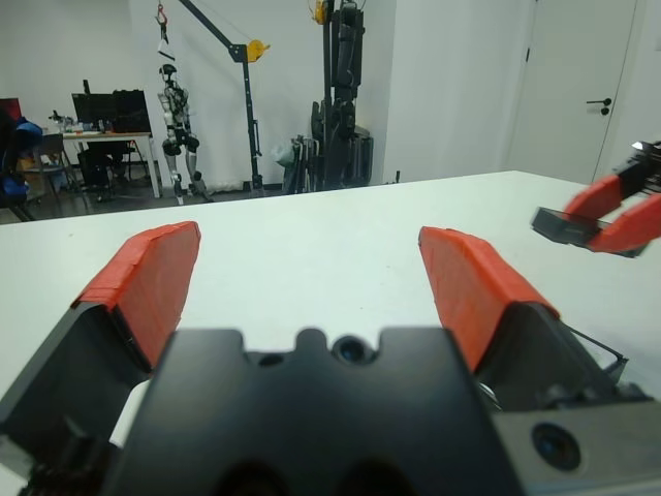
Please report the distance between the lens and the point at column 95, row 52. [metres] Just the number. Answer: 2.92
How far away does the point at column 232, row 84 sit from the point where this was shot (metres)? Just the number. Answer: 2.71
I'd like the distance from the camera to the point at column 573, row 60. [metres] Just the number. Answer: 1.93
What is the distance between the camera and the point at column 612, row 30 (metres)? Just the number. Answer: 1.67
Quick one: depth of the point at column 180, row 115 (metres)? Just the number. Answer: 2.26
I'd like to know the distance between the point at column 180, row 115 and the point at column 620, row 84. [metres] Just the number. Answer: 2.77
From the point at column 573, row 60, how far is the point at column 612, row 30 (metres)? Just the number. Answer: 0.27
